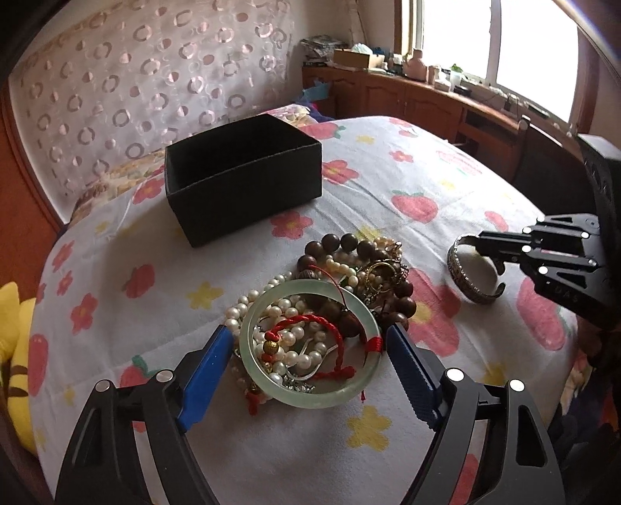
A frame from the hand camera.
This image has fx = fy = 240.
the spot at pixel (149, 186)/the spot at pixel (399, 249) closer to camera = The spot at pixel (399, 249)
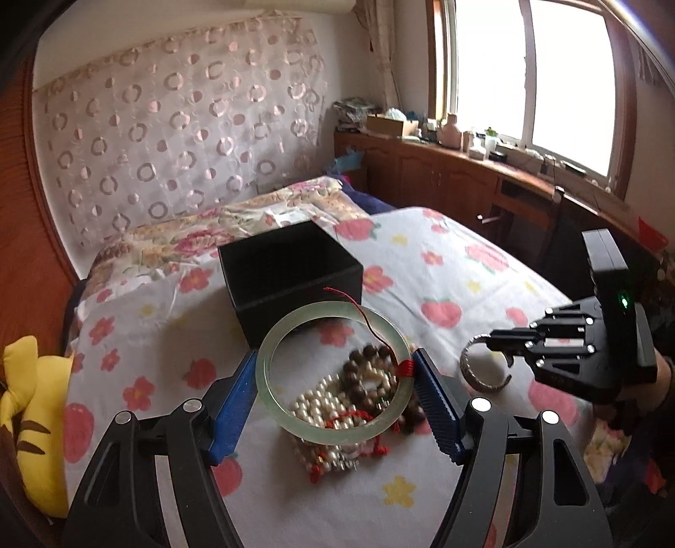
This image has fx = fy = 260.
the spot at pixel (489, 251)/the spot at pixel (403, 177) closer to camera = The spot at pixel (489, 251)
